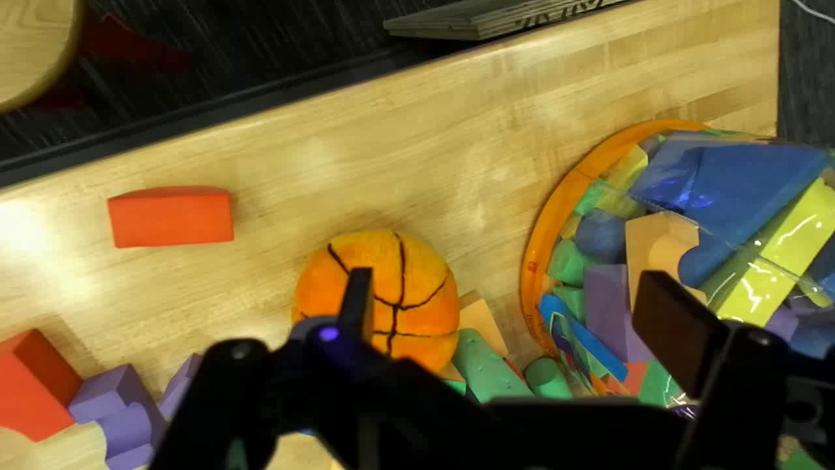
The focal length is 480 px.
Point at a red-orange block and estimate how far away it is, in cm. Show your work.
Location: (39, 379)
Edges: (40, 333), (40, 440)
Span in the image = 440 - 333 = 107 px
Real span ~ 8.3 cm
Distance from the camera = focal length * real span / span in the image = 480 * 8.3 / 107 = 37.2 cm
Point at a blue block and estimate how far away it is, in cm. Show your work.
Location: (601, 229)
Edges: (594, 258), (614, 215)
Span in the image = sqrt((614 - 594)**2 + (258 - 215)**2) = 47 px
Real span ~ 4.0 cm
Distance from the camera = focal length * real span / span in the image = 480 * 4.0 / 47 = 40.9 cm
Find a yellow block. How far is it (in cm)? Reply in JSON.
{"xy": [749, 284], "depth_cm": 36.7}
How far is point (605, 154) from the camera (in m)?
0.451
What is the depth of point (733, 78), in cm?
49.2
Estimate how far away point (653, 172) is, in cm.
40.2
